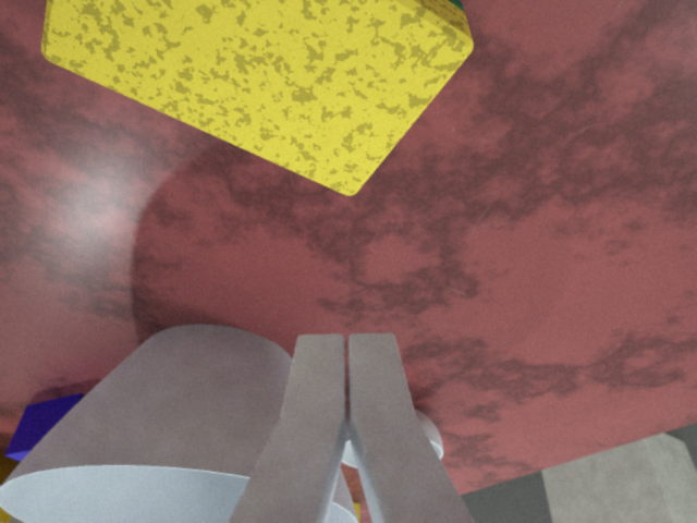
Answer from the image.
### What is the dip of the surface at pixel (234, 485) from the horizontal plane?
65°

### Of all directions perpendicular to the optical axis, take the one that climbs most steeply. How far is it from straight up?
40°

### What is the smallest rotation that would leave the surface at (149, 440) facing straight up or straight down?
72°

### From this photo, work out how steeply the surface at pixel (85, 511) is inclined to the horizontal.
69°

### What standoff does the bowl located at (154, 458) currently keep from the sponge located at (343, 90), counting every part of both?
13.1 cm

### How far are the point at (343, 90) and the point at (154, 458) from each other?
17.7 cm

